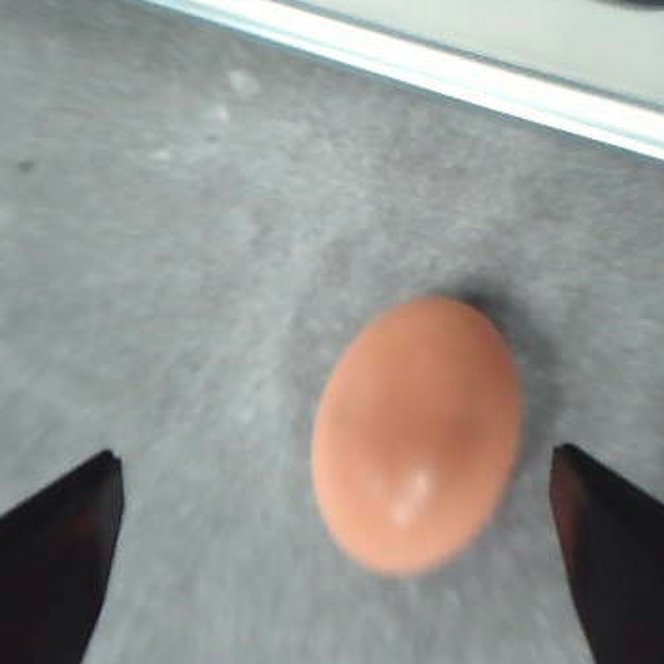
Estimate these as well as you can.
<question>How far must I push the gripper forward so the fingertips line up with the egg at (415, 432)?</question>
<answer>0.044 m</answer>
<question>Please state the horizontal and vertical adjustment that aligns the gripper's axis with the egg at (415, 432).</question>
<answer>0.015 m to the right, 0.020 m down</answer>
